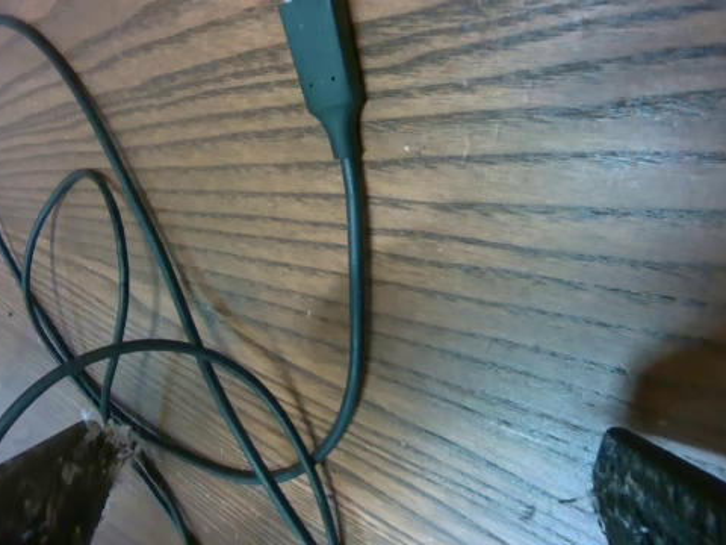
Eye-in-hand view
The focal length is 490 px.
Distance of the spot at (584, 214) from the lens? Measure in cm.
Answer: approx. 9.6 centimeters
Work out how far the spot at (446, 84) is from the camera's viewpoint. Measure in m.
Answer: approx. 0.104 meters
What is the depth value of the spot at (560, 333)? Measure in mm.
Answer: approx. 105 millimeters
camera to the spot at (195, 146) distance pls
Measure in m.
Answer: approx. 0.157 meters
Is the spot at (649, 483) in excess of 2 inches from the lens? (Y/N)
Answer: Y
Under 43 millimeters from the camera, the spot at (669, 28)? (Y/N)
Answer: N
